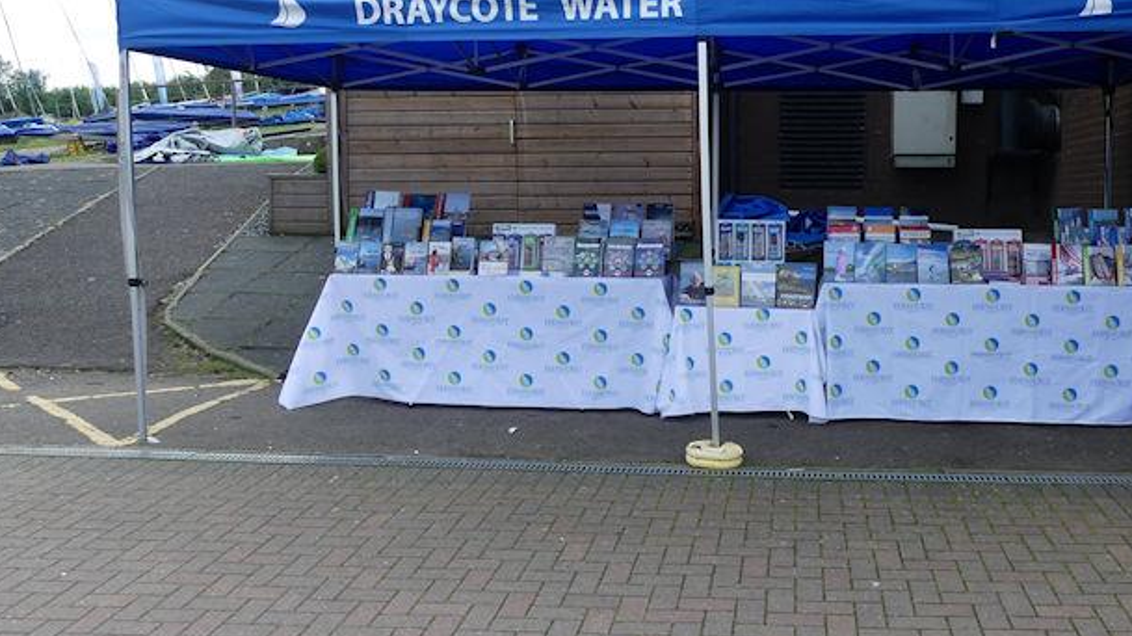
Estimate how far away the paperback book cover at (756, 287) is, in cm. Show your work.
Opposite edges: (758, 261), (758, 307)
Actual size ≈ 28.7 cm
Apparent size = 307 − 261 = 46 px
Focal length ≈ 1060 px
Distance = focal length × actual size / apparent size = 1060 × 28.7 / 46 = 661.3 cm
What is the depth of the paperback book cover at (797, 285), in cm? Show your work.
Opposite edges: (797, 262), (797, 308)
Actual size ≈ 29.1 cm
Apparent size = 308 − 262 = 46 px
Distance = focal length × actual size / apparent size = 1060 × 29.1 / 46 = 670.6 cm
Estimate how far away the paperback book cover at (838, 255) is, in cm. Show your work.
Opposite edges: (840, 235), (840, 281)
Actual size ≈ 29.3 cm
Apparent size = 281 − 235 = 46 px
Distance = focal length × actual size / apparent size = 1060 × 29.3 / 46 = 675.2 cm
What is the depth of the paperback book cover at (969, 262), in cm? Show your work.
Opposite edges: (966, 239), (966, 284)
Actual size ≈ 27.4 cm
Apparent size = 284 − 239 = 45 px
Distance = focal length × actual size / apparent size = 1060 × 27.4 / 45 = 645.4 cm
